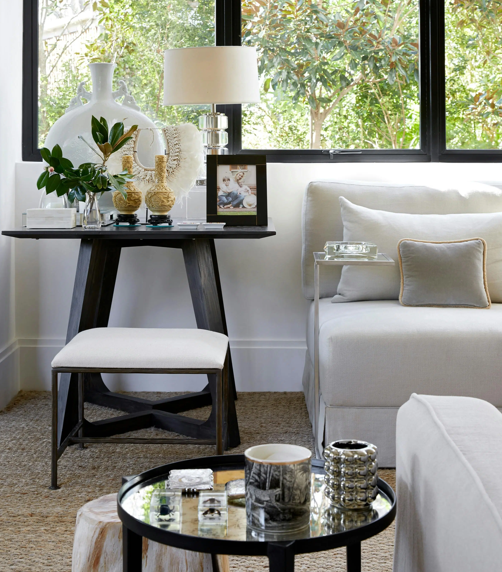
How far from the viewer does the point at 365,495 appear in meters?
1.05

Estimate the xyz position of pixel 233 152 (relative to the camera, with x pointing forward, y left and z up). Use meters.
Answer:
(3.15, 0.08, 0.64)

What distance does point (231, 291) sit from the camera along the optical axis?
10.1 ft

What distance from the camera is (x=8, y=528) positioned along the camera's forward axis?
1782mm

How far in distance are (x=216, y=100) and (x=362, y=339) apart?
3.80 ft

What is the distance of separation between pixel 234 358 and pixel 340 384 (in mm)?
1077

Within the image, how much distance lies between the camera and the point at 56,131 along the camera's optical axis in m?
2.79

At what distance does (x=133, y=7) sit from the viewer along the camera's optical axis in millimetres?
3067

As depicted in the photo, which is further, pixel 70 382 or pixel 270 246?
pixel 270 246

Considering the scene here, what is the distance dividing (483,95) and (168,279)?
172cm

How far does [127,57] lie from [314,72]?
883 mm

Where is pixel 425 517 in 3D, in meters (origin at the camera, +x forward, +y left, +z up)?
(0.96, -0.25, -0.34)

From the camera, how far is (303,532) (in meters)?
0.97

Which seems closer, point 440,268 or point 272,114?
point 440,268

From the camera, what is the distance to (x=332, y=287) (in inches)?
106

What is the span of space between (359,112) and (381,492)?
235cm

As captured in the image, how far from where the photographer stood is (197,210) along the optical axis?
3.00 metres

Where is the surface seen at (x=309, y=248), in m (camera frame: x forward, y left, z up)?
(2.74, -0.24, 0.16)

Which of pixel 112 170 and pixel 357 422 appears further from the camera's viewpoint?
pixel 112 170

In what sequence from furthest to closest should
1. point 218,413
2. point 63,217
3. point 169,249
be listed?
point 169,249
point 63,217
point 218,413

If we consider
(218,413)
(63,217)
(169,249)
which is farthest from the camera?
(169,249)

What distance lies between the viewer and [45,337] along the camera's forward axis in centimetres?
310

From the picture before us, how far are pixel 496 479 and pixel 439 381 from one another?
1283mm
